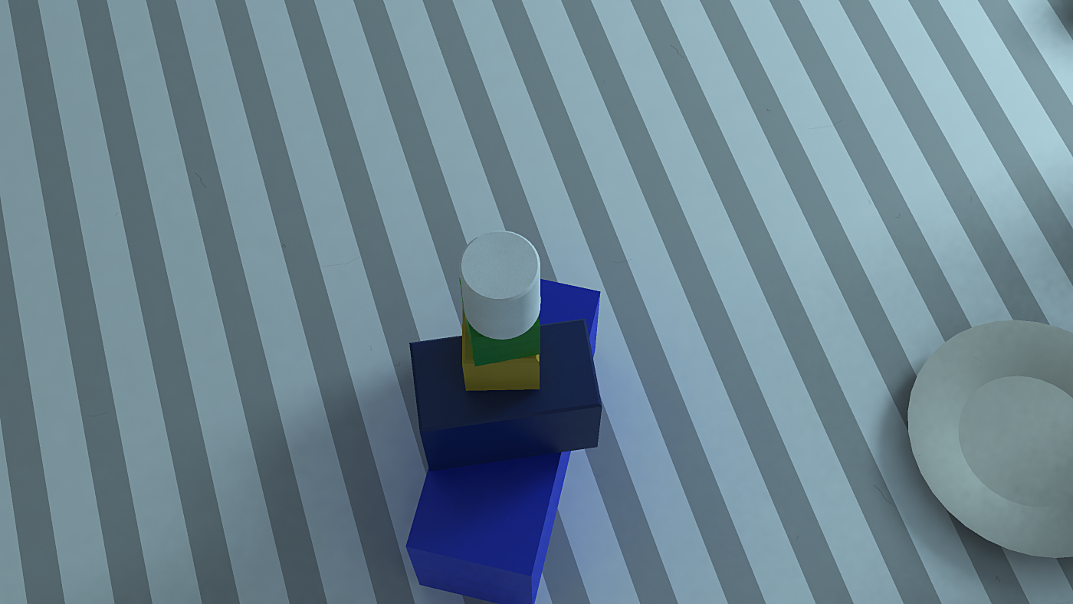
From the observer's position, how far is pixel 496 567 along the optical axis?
2.017ft

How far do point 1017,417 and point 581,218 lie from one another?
283 millimetres

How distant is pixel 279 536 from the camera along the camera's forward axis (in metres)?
0.702

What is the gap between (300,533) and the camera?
0.703 metres

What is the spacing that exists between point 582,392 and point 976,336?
0.279 m

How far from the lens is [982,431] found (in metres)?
0.724

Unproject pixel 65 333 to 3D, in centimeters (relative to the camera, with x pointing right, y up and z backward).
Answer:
(-28.3, -1.9, -75.8)

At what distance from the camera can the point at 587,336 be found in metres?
0.605

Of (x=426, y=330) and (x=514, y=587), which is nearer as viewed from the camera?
(x=514, y=587)

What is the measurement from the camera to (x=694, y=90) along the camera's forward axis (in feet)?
2.737

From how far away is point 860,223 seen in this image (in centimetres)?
78.9

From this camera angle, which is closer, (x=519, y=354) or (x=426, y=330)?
(x=519, y=354)

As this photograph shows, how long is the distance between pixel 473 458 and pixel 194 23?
408 millimetres

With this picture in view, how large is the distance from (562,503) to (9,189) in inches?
15.99

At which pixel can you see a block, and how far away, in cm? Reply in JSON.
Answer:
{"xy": [507, 414], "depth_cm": 58.7}

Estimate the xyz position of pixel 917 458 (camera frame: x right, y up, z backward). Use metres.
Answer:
(0.213, -0.088, -0.706)

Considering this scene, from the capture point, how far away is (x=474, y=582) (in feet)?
2.148

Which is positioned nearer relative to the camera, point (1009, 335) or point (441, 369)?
point (441, 369)
